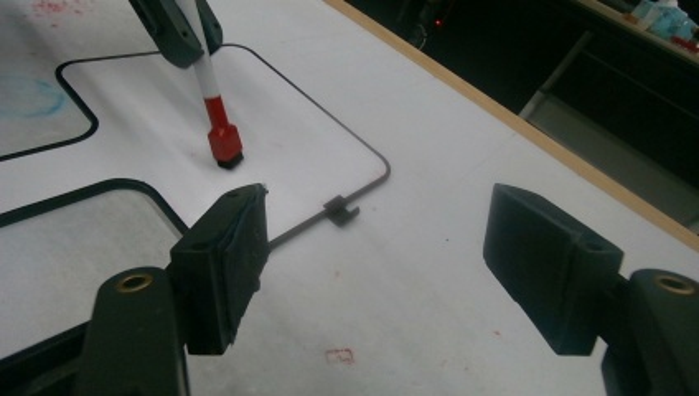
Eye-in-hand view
What distance is pixel x=200, y=339 from the camera at, in mm? -> 70 mm
Depth of the board at pixel x=281, y=122 from the viewer, in mm? -> 279 mm
How far off is the marker at pixel x=216, y=122 from pixel x=564, y=66, in mm? -> 1611 mm
The marker at pixel x=216, y=122: more than 400 mm from the lens or not? Write 1 for yes and 0 for no. -> 0
Quick one: depth of pixel x=564, y=66, in mm? -> 1425 mm
